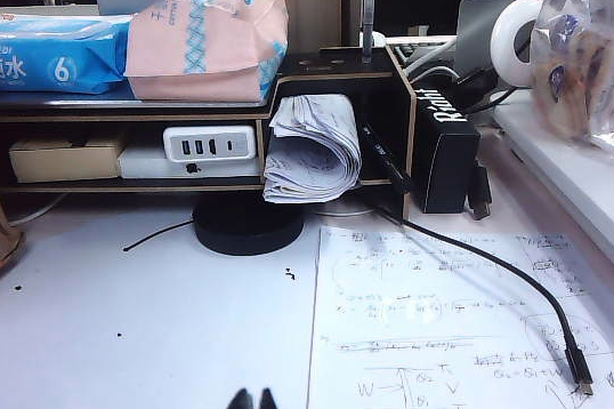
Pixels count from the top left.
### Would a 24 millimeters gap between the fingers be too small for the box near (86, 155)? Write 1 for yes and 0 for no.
1

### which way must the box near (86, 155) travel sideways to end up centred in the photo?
right

